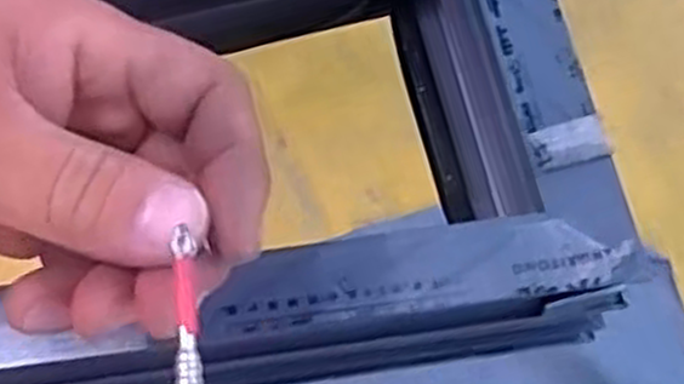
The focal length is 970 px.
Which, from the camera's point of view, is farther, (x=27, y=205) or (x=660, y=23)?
(x=660, y=23)

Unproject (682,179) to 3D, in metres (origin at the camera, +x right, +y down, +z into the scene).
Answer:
(0.507, -0.019, 1.405)

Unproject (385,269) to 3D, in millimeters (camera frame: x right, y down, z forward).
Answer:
(13, 24, 298)

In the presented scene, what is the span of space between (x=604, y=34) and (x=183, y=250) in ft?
4.411

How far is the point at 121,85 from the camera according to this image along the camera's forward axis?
0.245m

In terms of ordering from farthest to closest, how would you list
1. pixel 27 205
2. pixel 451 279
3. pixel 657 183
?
pixel 657 183
pixel 451 279
pixel 27 205

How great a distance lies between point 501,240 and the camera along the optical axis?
0.299 m

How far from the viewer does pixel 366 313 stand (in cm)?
29.7

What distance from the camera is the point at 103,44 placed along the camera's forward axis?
0.241 meters

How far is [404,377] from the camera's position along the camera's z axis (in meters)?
1.317

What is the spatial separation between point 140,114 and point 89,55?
0.020 m

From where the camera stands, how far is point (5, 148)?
0.744 ft

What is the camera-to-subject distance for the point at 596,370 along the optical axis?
123.9cm

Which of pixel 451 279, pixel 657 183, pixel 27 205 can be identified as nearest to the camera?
pixel 27 205

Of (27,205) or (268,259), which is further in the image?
(268,259)

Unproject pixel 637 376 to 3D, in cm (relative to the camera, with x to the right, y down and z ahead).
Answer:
(38.0, 23.8, 121.5)

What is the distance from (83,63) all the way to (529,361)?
110.7 cm

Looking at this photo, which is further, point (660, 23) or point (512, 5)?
point (660, 23)

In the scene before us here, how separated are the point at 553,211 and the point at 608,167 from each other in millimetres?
23

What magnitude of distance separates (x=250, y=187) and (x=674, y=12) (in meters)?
1.377

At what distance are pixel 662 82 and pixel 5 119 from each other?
135.0 cm

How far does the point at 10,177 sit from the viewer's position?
8.90 inches

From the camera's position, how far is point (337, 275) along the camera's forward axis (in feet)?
0.983
